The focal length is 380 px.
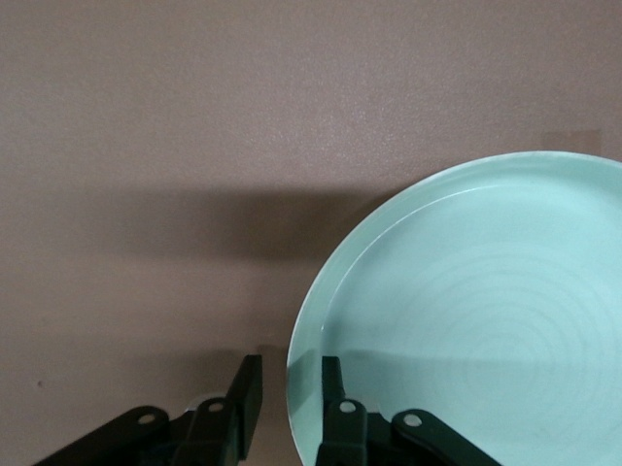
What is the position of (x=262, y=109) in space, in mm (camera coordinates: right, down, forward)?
(-21, -52, 152)

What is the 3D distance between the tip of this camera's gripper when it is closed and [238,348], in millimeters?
28

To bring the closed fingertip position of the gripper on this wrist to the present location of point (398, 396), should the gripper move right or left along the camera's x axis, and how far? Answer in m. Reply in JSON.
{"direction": "right", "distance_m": 0.049}

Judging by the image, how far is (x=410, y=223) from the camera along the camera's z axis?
156mm

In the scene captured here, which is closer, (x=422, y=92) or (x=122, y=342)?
(x=422, y=92)

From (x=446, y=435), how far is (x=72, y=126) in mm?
178

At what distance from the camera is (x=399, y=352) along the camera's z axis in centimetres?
16.6

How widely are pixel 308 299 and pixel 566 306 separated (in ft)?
0.360

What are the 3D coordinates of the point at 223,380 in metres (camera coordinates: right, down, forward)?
(-0.043, 0.067, 0.176)

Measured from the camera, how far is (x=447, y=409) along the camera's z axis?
16.9 cm

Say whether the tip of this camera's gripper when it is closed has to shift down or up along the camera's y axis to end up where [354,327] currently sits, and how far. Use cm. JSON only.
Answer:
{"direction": "up", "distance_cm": 2.3}

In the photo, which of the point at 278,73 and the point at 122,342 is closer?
the point at 278,73

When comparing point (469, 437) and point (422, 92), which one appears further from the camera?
point (469, 437)

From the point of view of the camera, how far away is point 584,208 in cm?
15.1

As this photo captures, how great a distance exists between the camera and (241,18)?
0.476ft

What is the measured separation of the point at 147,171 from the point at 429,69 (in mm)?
122

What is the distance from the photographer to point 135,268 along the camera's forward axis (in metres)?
0.167

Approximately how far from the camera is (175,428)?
113 millimetres

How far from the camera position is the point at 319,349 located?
165 millimetres

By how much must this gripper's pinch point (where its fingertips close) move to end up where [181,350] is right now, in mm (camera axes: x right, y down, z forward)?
(-51, -9, 10)

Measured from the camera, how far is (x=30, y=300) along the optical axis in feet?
0.565

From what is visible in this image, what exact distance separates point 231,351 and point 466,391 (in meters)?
0.108

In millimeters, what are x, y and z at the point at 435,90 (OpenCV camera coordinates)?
(48, -58, 147)

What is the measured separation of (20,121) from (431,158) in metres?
0.171

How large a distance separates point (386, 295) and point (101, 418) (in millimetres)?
151
